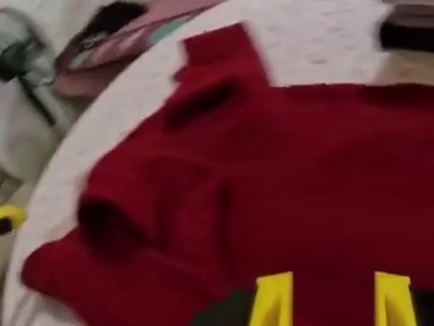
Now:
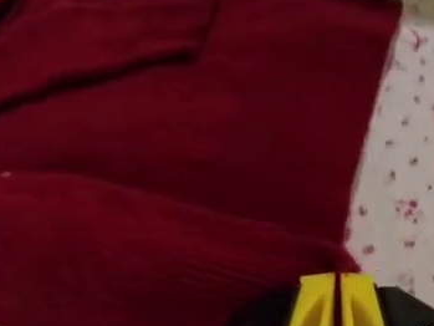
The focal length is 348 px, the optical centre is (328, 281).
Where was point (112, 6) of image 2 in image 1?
[334, 115]
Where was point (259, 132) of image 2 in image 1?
out of view
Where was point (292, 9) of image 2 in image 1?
out of view
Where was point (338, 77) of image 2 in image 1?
out of view
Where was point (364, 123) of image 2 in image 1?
out of view
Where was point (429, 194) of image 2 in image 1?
out of view
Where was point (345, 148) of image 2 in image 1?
out of view
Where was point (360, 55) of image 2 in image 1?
out of view
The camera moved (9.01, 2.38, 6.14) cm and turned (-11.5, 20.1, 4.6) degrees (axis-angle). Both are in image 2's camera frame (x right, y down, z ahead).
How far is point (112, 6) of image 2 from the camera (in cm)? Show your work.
In image 1: (334, 115)
Lens distortion: too large to triangulate
Depth by eye ≈ 25.7 cm
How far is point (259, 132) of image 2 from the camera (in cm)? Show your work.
In image 1: out of view, so can't triangulate
Depth by eye ≈ 22.3 cm
